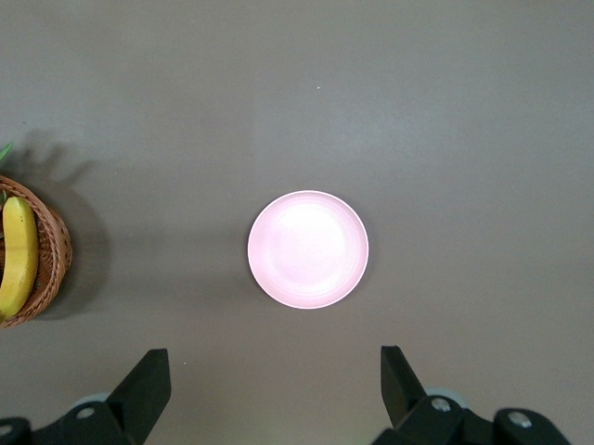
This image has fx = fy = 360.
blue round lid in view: nope
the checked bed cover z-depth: not in the image
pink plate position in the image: (308, 248)
